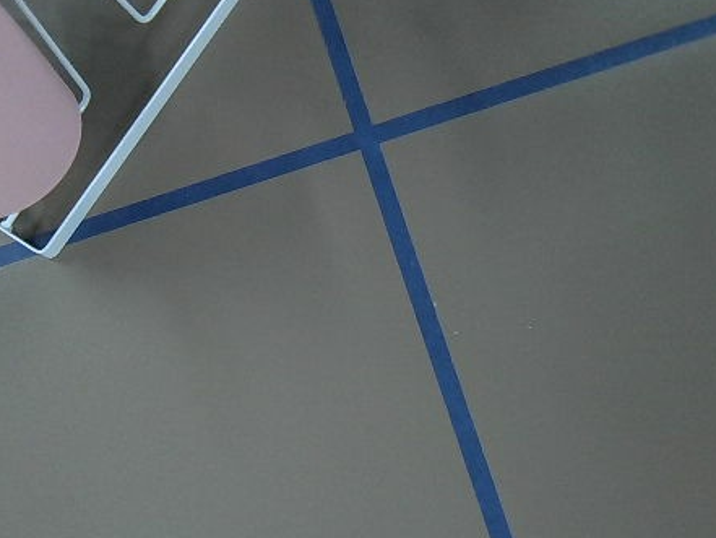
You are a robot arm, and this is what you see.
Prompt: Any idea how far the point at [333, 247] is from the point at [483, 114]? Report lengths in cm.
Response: Approximately 10.0 cm.

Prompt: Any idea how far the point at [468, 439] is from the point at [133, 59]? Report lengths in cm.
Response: Approximately 25.6 cm.

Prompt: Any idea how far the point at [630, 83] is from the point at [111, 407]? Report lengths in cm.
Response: Approximately 30.4 cm.

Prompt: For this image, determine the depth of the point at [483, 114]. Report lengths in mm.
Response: 391 mm from the camera.

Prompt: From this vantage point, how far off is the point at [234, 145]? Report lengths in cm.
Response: About 38.6 cm.

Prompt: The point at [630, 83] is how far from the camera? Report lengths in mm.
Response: The depth is 394 mm.

